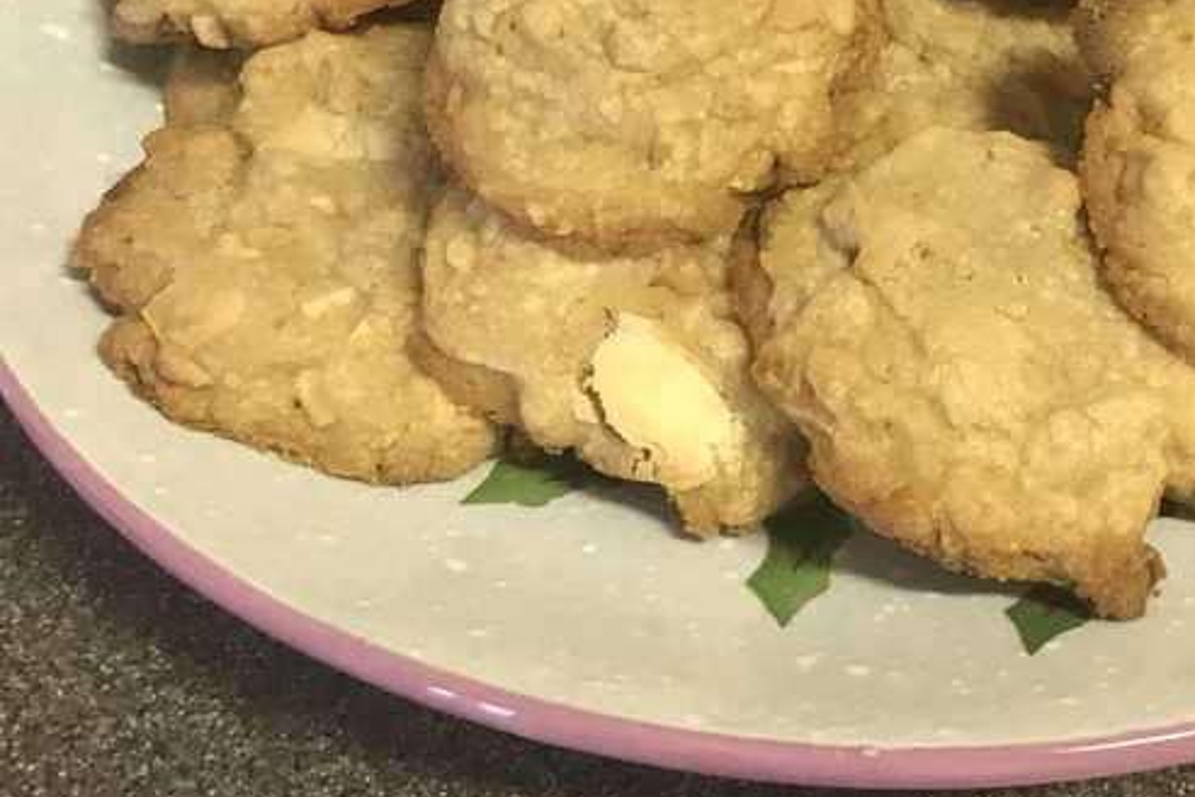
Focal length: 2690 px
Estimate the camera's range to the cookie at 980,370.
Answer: ~376 millimeters.
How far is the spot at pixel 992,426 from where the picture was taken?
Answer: ~374 millimeters.
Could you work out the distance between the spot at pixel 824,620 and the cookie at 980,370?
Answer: ~41 millimeters.
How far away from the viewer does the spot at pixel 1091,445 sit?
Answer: ~374 millimeters.
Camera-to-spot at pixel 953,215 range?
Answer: ~391 millimeters.
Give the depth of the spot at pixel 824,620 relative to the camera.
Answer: ~371 millimeters.
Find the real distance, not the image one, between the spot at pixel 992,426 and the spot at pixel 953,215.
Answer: ~35 millimeters.
